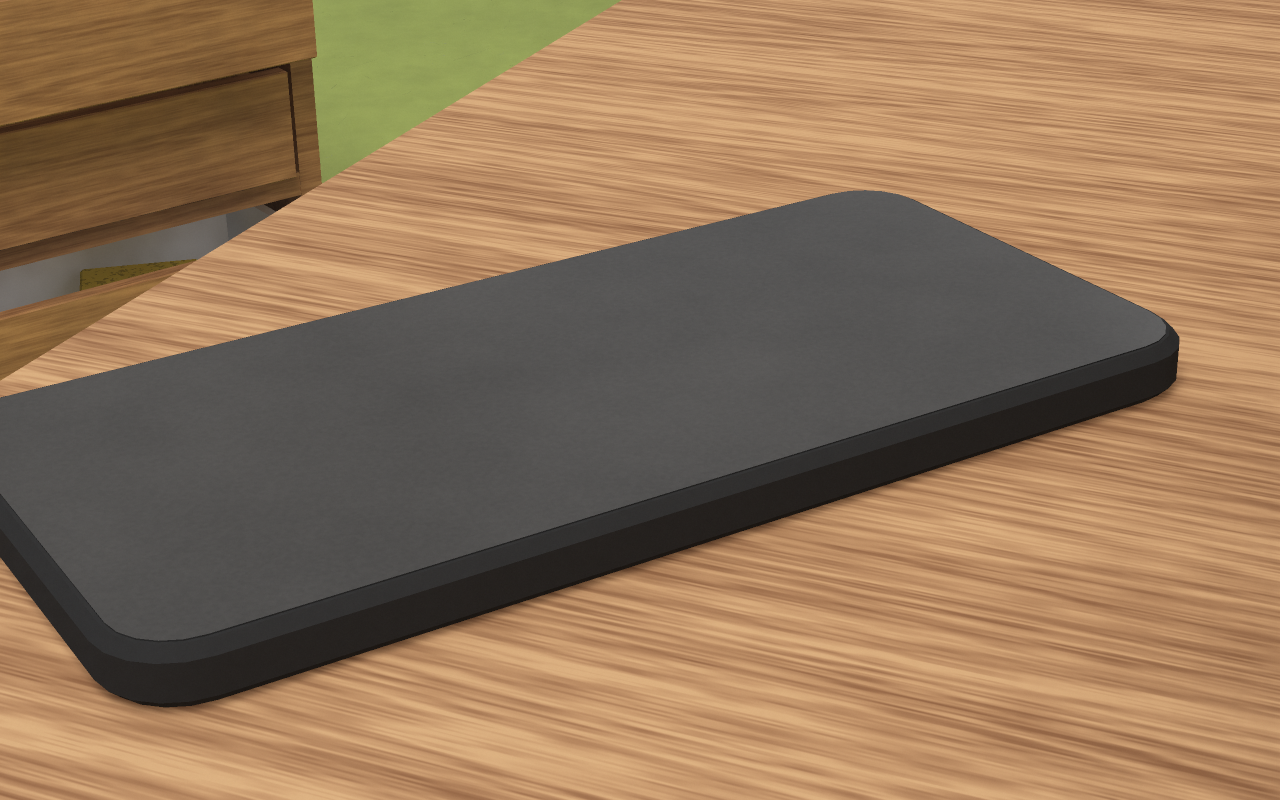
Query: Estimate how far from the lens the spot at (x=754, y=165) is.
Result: 0.408 m
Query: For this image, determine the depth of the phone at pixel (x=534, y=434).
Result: 0.294 m
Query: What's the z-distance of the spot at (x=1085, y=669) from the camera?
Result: 0.257 m
